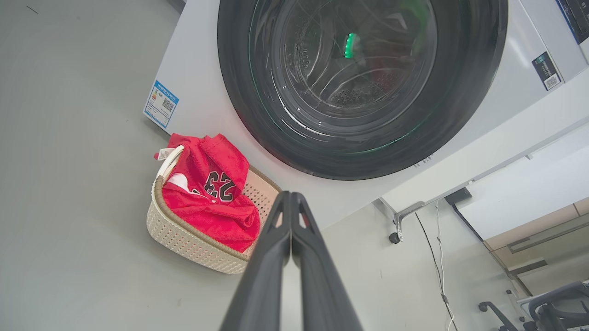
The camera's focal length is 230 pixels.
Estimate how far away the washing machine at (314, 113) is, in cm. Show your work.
Actual size ≈ 82.3 cm
Opposite edges: (143, 113), (517, 113)
Apparent size = 517 - 143 = 374 px
Depth = focal length * actual size / apparent size = 230 * 82.3 / 374 = 50.6 cm
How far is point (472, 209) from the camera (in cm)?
317.8
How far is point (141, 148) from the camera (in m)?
0.55
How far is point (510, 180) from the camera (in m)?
2.88
